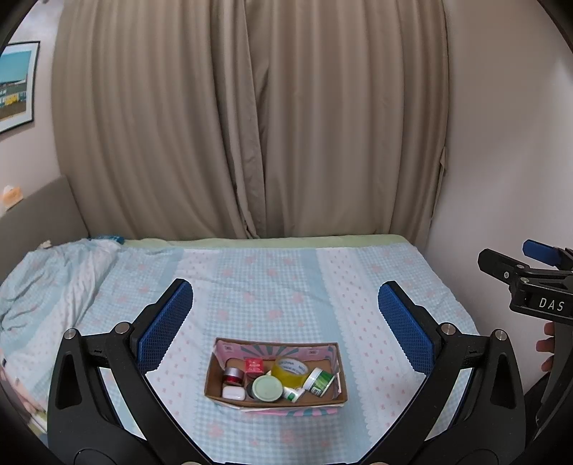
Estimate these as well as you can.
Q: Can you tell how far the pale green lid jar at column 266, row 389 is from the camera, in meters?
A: It's 0.433 m away.
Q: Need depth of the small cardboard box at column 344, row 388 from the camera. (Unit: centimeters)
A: About 41.0 cm from the camera.
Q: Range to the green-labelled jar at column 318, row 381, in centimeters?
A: 46.6 cm or so.
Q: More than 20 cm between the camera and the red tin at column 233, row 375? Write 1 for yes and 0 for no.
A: 1
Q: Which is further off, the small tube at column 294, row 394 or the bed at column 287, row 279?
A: The bed is deeper.
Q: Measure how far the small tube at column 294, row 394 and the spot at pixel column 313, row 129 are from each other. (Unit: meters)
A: Roughly 0.951 m in a straight line.
